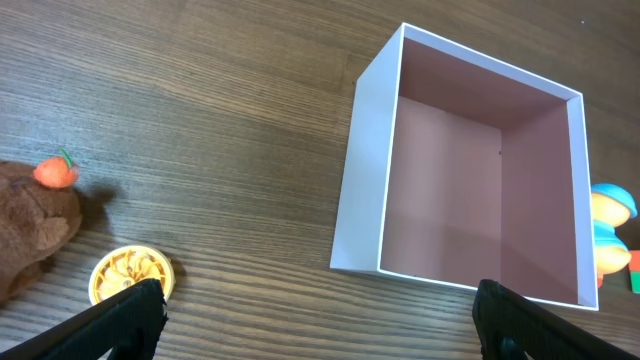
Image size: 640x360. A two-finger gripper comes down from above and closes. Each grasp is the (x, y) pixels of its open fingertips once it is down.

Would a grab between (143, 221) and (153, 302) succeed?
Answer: Yes

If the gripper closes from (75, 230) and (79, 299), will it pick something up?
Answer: No

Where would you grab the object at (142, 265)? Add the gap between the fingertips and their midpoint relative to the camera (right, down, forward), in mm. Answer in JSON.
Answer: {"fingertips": [[138, 231], [138, 298]], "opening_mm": 49, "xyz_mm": [-133, 61, 236]}

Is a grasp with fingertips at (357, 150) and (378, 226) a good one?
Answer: No

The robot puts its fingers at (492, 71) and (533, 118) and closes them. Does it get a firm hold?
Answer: No

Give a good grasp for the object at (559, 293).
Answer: [[332, 197], [400, 179]]

